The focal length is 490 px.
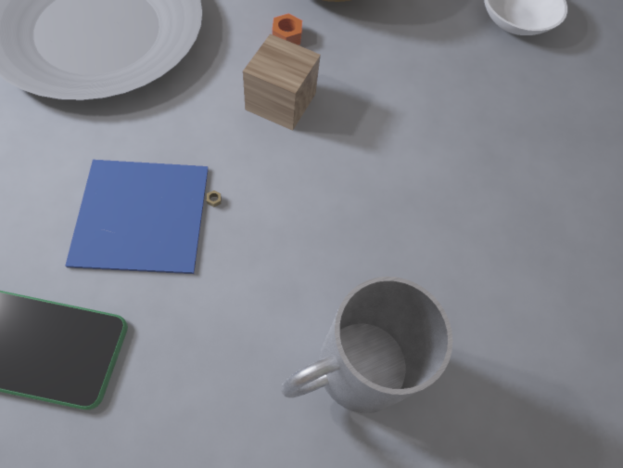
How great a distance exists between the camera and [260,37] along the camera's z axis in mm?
547

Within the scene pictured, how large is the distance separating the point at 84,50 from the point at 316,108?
0.253 m

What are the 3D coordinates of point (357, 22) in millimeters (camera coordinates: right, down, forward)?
(53, -245, 569)

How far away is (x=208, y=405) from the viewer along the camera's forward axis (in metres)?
0.376

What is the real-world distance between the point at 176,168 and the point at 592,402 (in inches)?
16.19

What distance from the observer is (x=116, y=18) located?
1.764 ft

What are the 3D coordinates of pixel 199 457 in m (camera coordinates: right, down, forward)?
(-0.083, 0.165, 0.360)

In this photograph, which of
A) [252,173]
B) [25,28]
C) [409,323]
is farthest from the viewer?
[25,28]

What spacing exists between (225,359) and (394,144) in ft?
0.875

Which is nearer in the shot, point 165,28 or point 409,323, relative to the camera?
point 409,323

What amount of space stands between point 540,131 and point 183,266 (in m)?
0.390

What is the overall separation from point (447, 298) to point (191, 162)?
0.880ft

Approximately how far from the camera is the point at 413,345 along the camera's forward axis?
0.374 meters

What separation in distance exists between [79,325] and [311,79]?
0.992 feet

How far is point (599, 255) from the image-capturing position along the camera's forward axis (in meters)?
0.461

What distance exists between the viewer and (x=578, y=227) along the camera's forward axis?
1.548 feet

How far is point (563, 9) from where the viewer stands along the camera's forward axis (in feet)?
1.862

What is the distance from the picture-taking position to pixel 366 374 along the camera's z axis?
15.44 inches

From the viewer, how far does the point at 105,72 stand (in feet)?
1.651

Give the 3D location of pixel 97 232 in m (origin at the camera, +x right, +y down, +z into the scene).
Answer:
(-0.187, -0.001, 0.426)

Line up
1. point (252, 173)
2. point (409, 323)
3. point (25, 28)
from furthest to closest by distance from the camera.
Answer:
point (25, 28) > point (252, 173) > point (409, 323)

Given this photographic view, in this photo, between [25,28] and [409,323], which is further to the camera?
[25,28]

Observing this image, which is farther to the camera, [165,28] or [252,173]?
[165,28]
